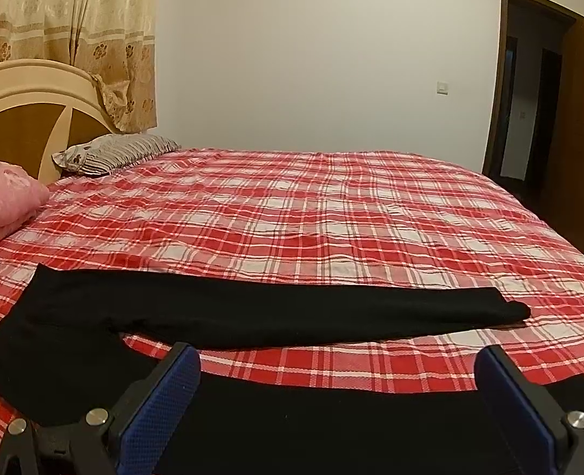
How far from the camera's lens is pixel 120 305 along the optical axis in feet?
1.421

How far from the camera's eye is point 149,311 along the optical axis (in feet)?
1.403

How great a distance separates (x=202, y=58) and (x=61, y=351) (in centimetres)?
237.4

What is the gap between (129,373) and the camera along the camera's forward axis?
0.327 meters

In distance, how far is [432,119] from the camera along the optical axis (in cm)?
216.0

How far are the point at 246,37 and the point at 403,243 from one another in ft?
6.907

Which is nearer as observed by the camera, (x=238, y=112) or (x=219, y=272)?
(x=219, y=272)

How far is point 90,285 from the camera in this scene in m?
0.480

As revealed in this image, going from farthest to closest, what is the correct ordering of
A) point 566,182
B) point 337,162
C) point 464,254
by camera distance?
point 566,182 → point 337,162 → point 464,254

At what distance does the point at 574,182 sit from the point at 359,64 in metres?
1.933

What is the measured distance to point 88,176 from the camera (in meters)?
1.148

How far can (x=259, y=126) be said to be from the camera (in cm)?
233.9

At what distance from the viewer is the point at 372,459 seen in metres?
0.237

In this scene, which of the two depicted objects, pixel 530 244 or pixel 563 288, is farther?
pixel 530 244

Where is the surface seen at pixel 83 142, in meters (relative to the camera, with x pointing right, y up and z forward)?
(-1.003, 0.449, 1.310)

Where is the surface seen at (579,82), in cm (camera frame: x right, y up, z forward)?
(223.0, 129.6, 168.0)

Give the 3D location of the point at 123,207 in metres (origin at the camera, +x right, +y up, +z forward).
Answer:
(-0.458, 0.083, 0.819)

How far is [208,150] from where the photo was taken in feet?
5.179

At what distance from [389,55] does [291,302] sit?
2.171m

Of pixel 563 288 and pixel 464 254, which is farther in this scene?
pixel 464 254

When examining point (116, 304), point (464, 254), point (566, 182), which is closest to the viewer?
point (116, 304)

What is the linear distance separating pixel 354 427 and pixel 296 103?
226.5cm

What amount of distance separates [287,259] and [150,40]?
1794 mm
